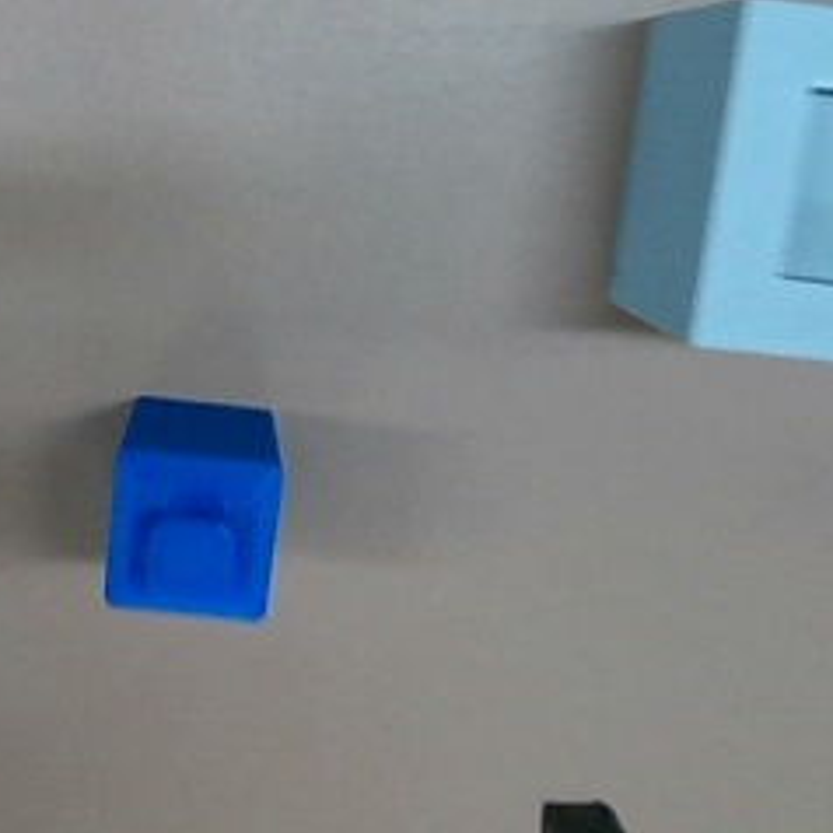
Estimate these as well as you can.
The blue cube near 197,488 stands 3in high.
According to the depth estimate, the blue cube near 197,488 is 15in from the camera.
